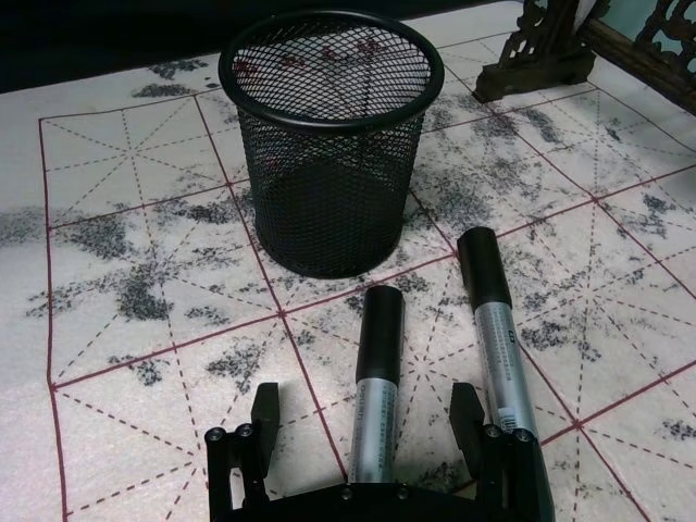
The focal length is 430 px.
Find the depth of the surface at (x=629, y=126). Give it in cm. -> 30.5
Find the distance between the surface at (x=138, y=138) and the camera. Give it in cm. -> 27.9
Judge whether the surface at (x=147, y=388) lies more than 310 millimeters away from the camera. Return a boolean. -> False
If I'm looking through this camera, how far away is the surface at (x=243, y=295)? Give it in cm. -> 21.2
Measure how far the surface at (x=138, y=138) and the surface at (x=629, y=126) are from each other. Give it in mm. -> 341
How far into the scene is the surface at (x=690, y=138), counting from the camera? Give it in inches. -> 11.8
